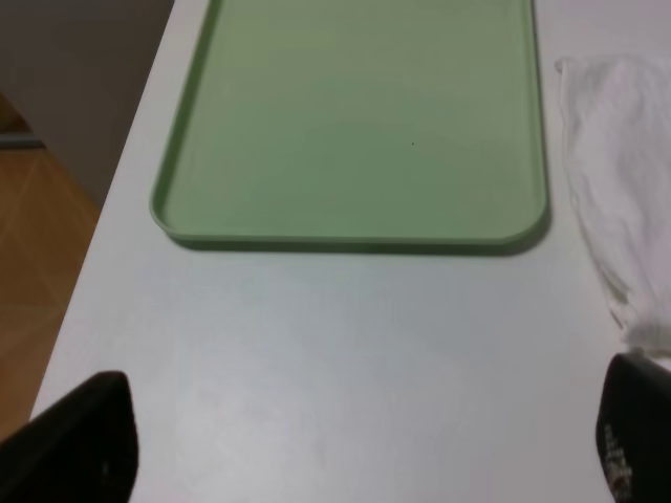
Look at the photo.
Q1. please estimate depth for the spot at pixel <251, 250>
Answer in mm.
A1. Around 405 millimetres.

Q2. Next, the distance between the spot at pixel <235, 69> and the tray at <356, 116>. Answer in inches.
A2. It's about 4.4 inches.

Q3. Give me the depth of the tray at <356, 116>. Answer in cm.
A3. About 44.7 centimetres from the camera.

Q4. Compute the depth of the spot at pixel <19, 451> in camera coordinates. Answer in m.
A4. Depth: 0.093 metres.

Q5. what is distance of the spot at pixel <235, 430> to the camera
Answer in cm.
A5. About 34.6 centimetres from the camera.

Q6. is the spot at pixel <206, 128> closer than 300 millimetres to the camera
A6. Nope.

